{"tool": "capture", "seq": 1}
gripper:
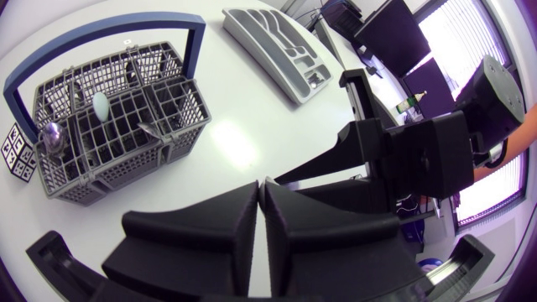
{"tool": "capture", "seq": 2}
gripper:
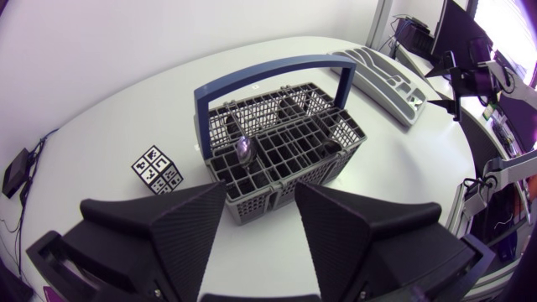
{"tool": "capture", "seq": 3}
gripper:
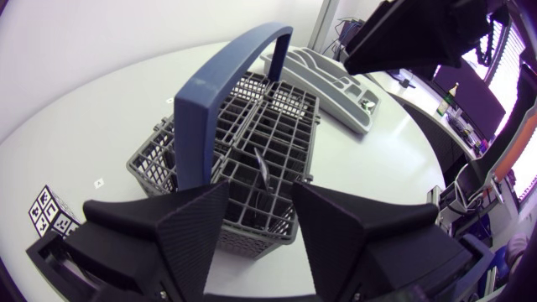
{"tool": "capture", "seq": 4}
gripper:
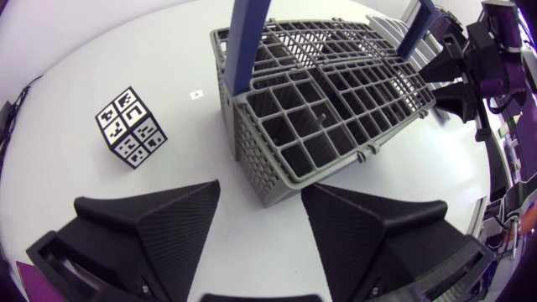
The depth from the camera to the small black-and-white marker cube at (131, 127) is 16.0 centimeters.
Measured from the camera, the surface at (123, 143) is 15.9 centimeters away.
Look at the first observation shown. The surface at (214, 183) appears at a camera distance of 30.6 centimeters.
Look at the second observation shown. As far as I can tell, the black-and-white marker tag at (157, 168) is 27.1 centimeters from the camera.
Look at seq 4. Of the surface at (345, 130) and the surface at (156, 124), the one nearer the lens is the surface at (345, 130).
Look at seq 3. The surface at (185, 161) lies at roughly 8.3 centimeters from the camera.
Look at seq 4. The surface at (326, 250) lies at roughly 7.2 centimeters from the camera.
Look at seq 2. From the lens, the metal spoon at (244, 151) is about 20.5 centimeters away.
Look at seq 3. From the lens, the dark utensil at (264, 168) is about 15.2 centimeters away.
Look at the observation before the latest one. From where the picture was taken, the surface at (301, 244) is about 22.8 centimeters away.
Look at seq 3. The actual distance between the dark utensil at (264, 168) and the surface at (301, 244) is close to 15.4 centimeters.
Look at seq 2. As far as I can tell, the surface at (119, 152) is 35.4 centimeters from the camera.
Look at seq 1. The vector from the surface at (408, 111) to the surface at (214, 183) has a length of 185.9 centimeters.
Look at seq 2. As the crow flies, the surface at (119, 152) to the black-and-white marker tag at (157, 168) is 18.3 centimeters.
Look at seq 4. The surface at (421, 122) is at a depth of 29.7 centimeters.
